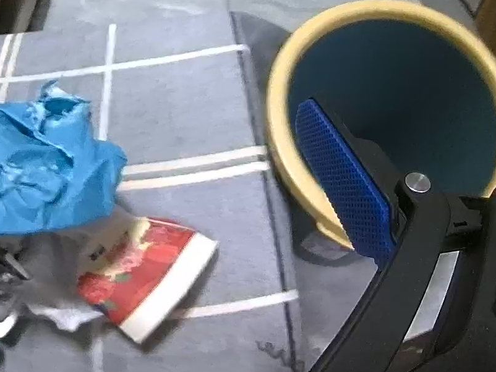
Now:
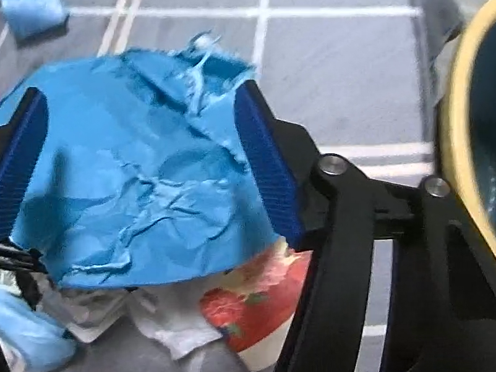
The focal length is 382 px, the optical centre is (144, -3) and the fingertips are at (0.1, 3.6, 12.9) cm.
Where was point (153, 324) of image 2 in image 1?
[44, 307]
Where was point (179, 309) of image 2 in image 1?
[64, 297]
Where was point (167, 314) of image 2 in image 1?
[55, 301]
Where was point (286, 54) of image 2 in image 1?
[129, 96]
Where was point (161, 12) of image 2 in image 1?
[29, 77]
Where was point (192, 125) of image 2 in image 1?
[36, 136]
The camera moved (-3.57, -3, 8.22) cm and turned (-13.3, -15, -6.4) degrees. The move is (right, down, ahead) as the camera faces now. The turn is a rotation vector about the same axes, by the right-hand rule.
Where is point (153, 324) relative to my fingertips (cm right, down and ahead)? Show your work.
In image 1: (44, 307)
Lens distortion: significant, but it mostly cancels in the depth
Without the rotation = (44, 307) rotated by (13.3, 15, 6.4) degrees = (129, 168)
Shift in y = 168 - 324 = -156 px
Pixels from centre = 168 - (-3) = 171 px
Depth = (focal length * move down - pixels from centre * move ahead) / shift = (382 * (-3) - 171 * 8.22) / (-156) = (-1146 - 1405.62) / (-156) = -2551.62 / (-156) = 16.4 cm
Right of the camera: about 0.6 cm
Down from the camera: about 19.5 cm
From the fingertips = (right, down, depth) - fingertips = (0.6, 19.5, 16.4) - (0.1, 3.6, 12.9) = (0.5, 15.9, 3.5) cm
Between the fingers? no
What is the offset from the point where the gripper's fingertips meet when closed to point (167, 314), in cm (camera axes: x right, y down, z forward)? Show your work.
In image 1: (55, 301)
Lens distortion: significant, but it mostly cancels in the depth
Without the rotation = (55, 301) rotated by (13.3, 15, 6.4) degrees = (138, 166)
Shift in y = 166 - 314 = -148 px
Pixels from centre = 166 - (-3) = 169 px
Depth = (focal length * move down - pixels from centre * move ahead) / shift = (382 * (-3) - 169 * 8.22) / (-148) = (-1146 - 1389.18) / (-148) = -2535.18 / (-148) = 17.1 cm
Right of the camera: about 1.4 cm
Down from the camera: about 19.2 cm
From the fingertips = (right, down, depth) - fingertips = (1.4, 19.2, 17.1) - (0.1, 3.6, 12.9) = (1.3, 15.6, 4.2) cm
Between the fingers? no
